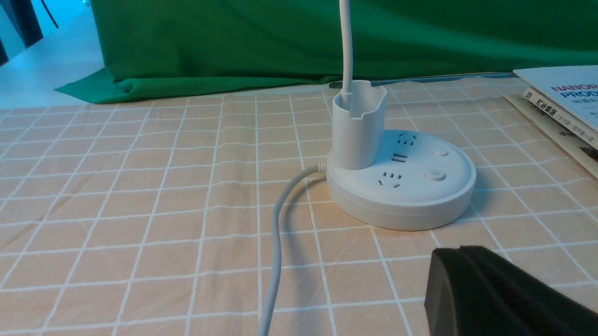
Is the round power button near column 434, row 175 less than 0.6 m from the camera? Return a boolean. True
If I'm looking through this camera, how far away is the surface at column 455, row 170? Report lengths in m. Approximately 0.371 m
Which has the larger distance to the camera, the surface at column 355, row 125 or the surface at column 441, row 39? The surface at column 441, row 39
I want to know how far the surface at column 216, row 191 is from the camera. Report lengths in m. Approximately 0.411 m
Hey, which is nearer the camera, the surface at column 460, row 180 or the surface at column 129, row 297? The surface at column 129, row 297
